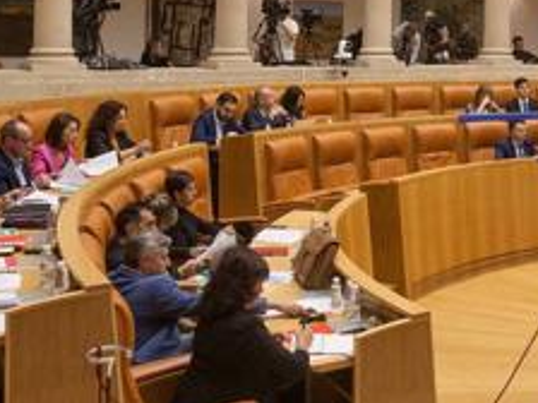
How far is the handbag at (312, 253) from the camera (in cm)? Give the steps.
Opposite edges: (315, 225), (315, 290)
True span: about 33.4 cm
Span in pixels = 290 - 225 = 65 px
Focal length: about 960 px
Depth = focal length * true span / span in pixels = 960 * 33.4 / 65 = 493.3 cm
